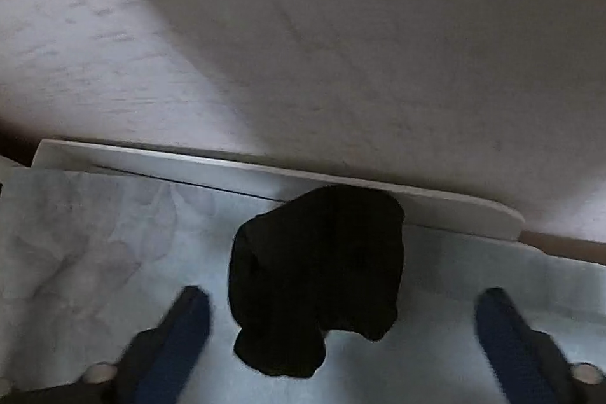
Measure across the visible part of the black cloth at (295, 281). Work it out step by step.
Actual size ≈ 5.8 cm
Edges: (229, 281), (399, 281)
Size in the image = 399 - 229 = 170 px
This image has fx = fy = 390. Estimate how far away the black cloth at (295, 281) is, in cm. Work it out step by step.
Distance from the camera = focal length · actual size / size in the image = 390 · 5.8 / 170 = 13.3 cm
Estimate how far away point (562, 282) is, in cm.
13.1
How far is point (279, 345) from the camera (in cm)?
11.9
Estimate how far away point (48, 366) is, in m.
0.198
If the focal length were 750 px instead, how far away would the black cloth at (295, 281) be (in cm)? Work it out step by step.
Distance from the camera = focal length · actual size / size in the image = 750 · 5.8 / 170 = 25.6 cm
